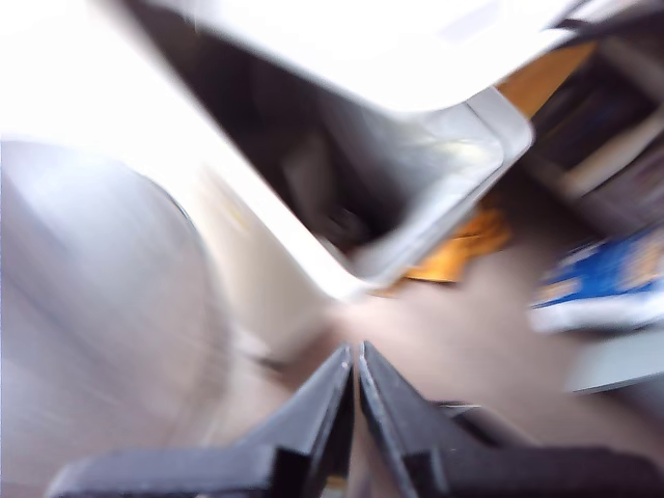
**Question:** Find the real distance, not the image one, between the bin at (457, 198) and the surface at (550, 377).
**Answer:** 37.9 inches or so.

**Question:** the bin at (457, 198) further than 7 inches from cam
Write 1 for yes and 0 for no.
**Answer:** 1

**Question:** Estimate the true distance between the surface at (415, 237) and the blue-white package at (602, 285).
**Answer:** Estimated: 35.4 inches.

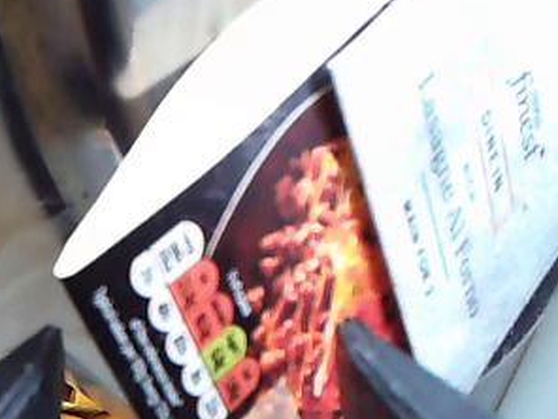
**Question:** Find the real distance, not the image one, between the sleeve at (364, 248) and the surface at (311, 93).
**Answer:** 1.3 inches or so.

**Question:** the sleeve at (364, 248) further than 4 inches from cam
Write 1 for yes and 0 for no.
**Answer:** 1

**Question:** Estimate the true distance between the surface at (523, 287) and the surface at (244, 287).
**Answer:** Estimated: 3.6 inches.

